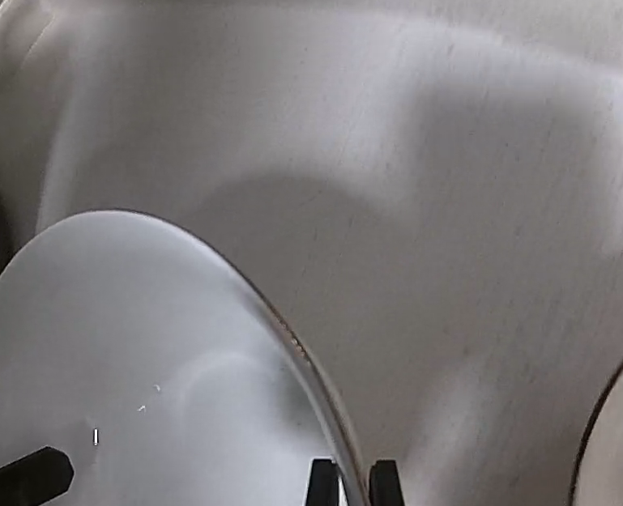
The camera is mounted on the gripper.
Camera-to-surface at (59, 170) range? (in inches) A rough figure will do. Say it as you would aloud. Thirteen inches.
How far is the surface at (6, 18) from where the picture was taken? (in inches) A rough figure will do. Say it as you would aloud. Sixteen inches.
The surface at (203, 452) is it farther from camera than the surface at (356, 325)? No.
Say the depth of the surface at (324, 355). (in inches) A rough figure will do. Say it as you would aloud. Eight inches.
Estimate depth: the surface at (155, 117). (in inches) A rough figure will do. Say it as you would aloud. Twelve inches.
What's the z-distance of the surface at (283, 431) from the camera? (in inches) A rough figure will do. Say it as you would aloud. Six inches.
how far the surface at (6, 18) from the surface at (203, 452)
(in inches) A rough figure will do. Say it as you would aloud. Nineteen inches.
